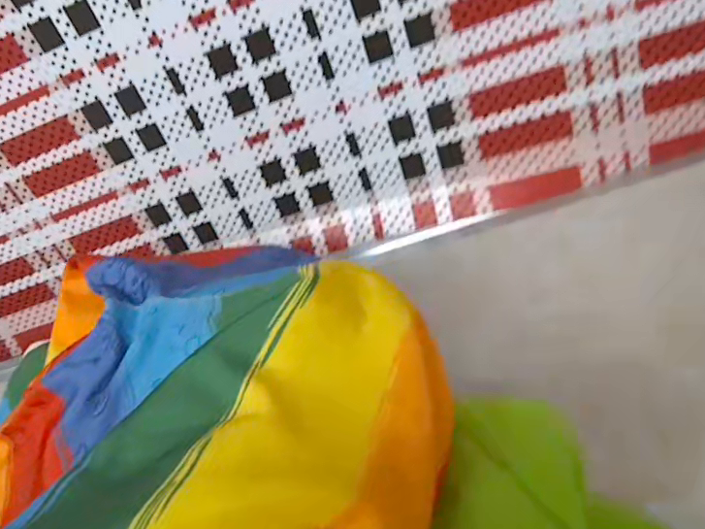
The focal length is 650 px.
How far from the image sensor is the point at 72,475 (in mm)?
240

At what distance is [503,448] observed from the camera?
0.29 metres

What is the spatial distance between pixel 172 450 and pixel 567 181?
0.40 m

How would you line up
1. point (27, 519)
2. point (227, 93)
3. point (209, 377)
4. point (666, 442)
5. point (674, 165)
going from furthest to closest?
point (674, 165)
point (227, 93)
point (666, 442)
point (209, 377)
point (27, 519)

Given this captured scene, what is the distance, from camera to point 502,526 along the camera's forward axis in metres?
0.26

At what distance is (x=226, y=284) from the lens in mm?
334

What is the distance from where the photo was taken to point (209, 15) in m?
0.45

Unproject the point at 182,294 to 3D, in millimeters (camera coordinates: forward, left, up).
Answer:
(333, 91, -15)

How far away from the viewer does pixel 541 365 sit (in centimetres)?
41.4

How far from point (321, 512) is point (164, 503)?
0.177 feet

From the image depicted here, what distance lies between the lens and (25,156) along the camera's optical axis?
19.73 inches

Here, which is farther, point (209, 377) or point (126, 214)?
point (126, 214)

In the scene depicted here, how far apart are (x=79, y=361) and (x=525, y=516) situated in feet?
0.72

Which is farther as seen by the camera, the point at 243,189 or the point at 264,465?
the point at 243,189

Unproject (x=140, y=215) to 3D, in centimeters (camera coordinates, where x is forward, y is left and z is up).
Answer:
(55.3, 19.0, 4.1)

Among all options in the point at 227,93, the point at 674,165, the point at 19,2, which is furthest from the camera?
the point at 674,165

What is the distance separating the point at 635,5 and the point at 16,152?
0.47m

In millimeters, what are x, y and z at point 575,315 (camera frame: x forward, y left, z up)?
(433, -133, -29)

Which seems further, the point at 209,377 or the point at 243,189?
the point at 243,189

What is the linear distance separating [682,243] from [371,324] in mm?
248

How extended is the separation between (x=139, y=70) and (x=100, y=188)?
0.11 m

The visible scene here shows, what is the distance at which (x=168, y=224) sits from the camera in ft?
1.85

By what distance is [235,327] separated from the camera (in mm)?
283
